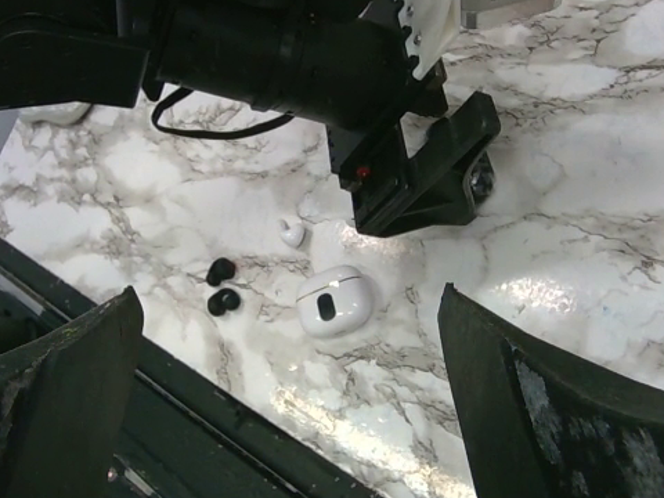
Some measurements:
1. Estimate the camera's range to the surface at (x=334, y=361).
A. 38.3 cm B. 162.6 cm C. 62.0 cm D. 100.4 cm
A. 38.3 cm
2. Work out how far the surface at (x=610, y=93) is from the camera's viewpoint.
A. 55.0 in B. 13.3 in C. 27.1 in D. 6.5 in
B. 13.3 in
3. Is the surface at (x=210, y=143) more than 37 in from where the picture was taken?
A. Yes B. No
B. No
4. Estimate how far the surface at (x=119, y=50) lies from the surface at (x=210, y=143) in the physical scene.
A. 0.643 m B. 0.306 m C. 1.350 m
B. 0.306 m
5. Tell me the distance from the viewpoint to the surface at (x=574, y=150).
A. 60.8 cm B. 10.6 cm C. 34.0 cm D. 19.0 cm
C. 34.0 cm
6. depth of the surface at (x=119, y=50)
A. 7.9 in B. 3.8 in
A. 7.9 in
